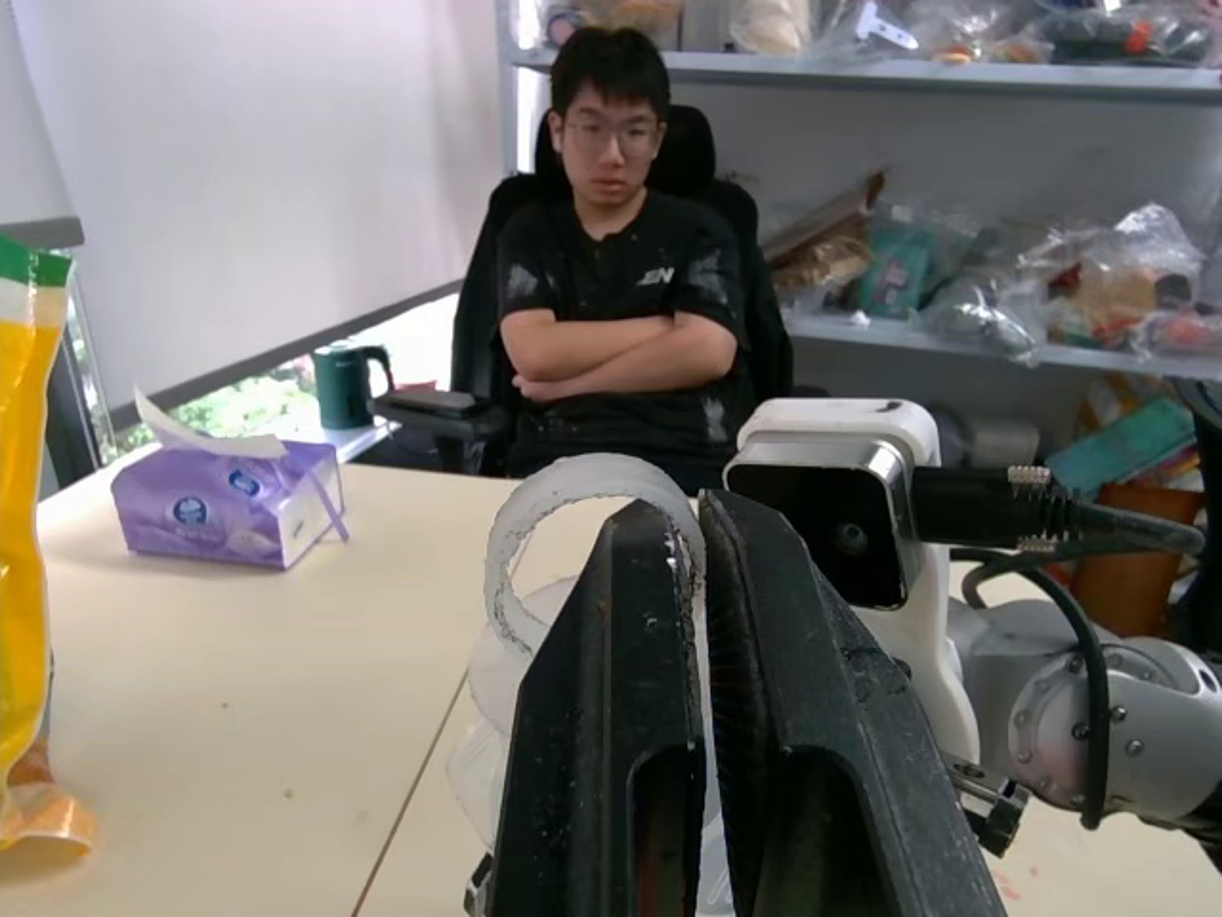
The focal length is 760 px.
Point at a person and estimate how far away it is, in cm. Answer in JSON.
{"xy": [623, 285], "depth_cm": 114.2}
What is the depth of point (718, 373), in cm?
111.1
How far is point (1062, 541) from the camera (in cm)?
15.9
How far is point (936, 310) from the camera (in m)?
1.417
